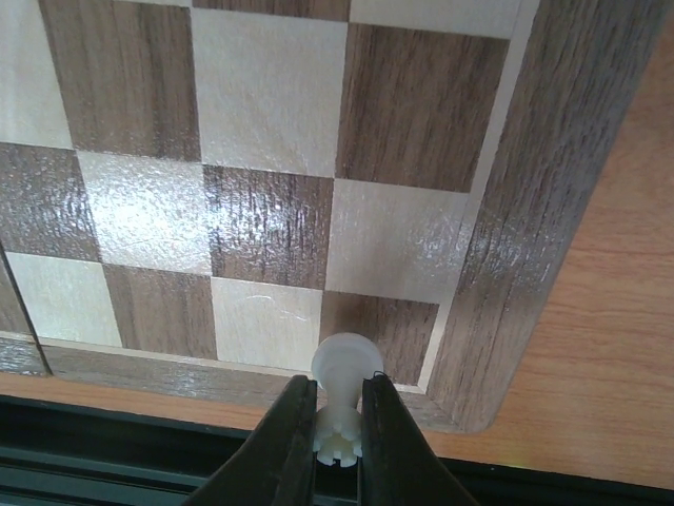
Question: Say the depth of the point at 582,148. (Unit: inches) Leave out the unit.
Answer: 3.3

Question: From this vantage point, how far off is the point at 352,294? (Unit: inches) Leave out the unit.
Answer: 4.2

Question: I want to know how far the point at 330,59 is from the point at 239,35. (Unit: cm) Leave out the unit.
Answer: 1.8

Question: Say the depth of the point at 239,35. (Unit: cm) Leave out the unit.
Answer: 7.8

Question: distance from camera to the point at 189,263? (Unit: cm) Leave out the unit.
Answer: 10.7

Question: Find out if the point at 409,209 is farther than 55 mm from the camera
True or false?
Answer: true

